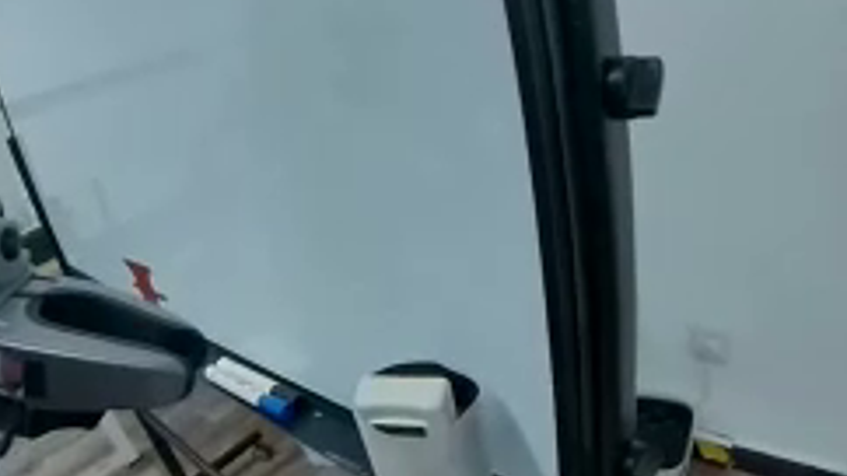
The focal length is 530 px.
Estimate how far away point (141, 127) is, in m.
0.507
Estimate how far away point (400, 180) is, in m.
0.292
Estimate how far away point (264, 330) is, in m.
0.508
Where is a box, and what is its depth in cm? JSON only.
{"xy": [425, 432], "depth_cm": 28.6}
